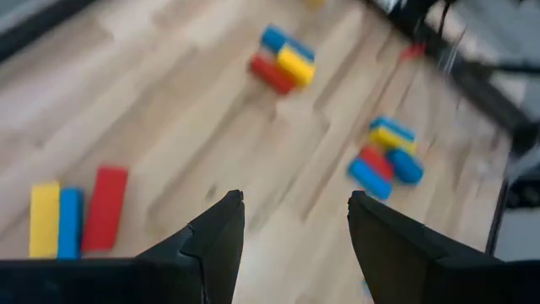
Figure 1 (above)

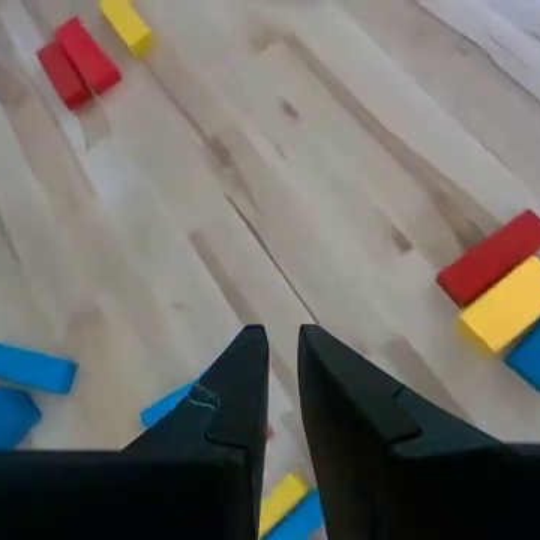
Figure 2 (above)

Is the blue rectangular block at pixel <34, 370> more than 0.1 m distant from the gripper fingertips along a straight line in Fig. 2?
yes
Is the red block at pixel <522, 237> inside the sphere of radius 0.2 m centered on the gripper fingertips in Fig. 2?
no
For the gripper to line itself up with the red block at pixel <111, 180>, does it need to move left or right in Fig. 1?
left
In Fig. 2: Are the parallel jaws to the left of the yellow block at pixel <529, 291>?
yes
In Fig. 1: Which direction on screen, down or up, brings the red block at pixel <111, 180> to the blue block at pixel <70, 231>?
down
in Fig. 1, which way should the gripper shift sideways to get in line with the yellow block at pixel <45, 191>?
left
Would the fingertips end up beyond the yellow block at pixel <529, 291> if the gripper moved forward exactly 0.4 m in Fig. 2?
yes
